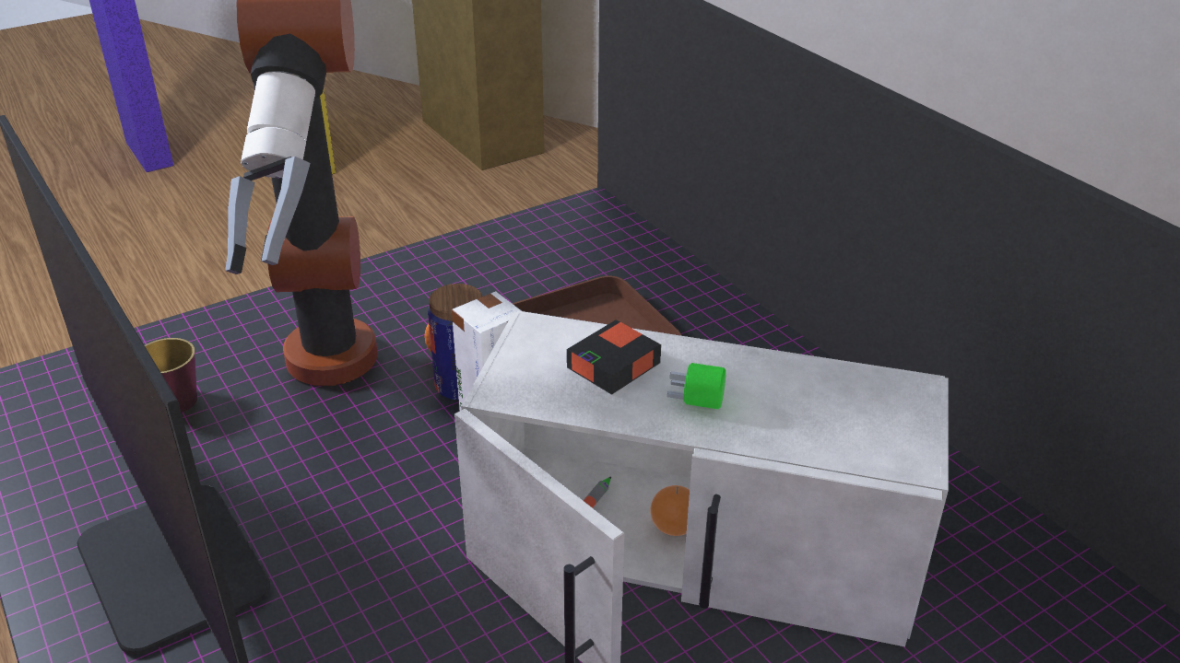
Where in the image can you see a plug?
(700, 385)

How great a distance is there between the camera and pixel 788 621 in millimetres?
1245

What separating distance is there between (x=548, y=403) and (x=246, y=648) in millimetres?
424

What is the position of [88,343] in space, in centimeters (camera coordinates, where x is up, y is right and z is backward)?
(-1.4, -55.2, -123.4)

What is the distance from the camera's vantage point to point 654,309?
1.691 metres

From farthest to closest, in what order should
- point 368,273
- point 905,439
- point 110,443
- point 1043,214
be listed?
point 368,273 → point 110,443 → point 1043,214 → point 905,439

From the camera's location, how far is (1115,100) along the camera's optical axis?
344.5cm

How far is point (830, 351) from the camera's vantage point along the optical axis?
1.652m

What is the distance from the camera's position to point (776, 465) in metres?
1.132

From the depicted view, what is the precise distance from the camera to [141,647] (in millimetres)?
1208

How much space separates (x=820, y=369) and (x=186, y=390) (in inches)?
33.50

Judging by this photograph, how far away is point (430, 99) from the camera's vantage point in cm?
432.9

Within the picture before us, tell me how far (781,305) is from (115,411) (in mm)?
958

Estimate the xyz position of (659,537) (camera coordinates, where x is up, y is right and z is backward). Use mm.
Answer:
(-247, 83, -1346)

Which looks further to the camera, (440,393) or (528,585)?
(440,393)

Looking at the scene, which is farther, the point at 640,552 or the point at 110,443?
the point at 110,443

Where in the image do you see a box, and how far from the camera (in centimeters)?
(613, 356), 123.3 centimeters

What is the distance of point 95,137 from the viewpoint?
433.4 centimetres

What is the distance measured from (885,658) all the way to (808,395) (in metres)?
0.296
